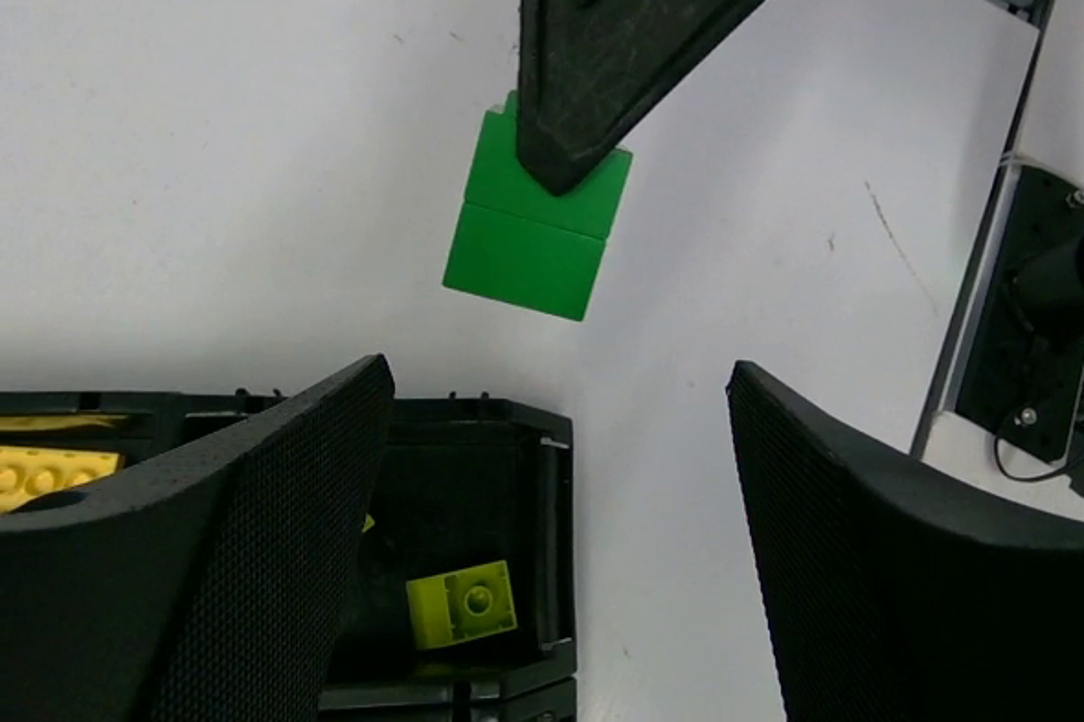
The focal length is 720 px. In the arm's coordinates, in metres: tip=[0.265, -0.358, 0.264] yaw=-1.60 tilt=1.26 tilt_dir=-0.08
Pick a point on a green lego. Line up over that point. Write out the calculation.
Green lego: at (530, 226)
Where the gripper would land: (500, 494)
Gap right in the picture ≈ -0.008 m, after correcting for the viewing angle (in raw pixels, the point is right of the landing spot)
Gap up in the picture ≈ 0.027 m
Picture right, in the arm's axes = (cos(yaw), sin(yaw)) = (cos(-1.60), sin(-1.60)) = (-0.029, -1.000)
Picture up, in the arm's axes = (-sin(yaw), cos(yaw)) = (1.000, -0.029)
Move = gap right * picture right + gap up * picture up = -0.008 * (-0.029, -1.000) + 0.027 * (1.000, -0.029) = (0.027, 0.007) m
New position = tip + move = (0.265, -0.358) + (0.027, 0.007) = (0.292, -0.351) m
Length of the move = sqrt(0.027^2 + 0.007^2) = 0.028 m
Lined up before moving (within 0.02 m)? 0.028 >= 0.02, so no
